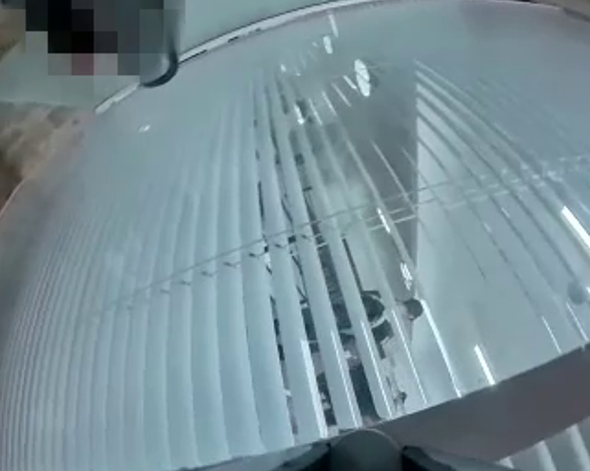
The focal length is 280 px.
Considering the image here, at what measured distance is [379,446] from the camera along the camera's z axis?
86 mm

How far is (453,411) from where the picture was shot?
0.305 ft

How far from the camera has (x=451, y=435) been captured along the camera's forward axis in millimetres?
86

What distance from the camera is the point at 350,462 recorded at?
0.086m

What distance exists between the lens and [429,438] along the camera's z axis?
0.088 m

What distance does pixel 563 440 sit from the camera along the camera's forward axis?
0.217ft

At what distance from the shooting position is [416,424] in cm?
9.5
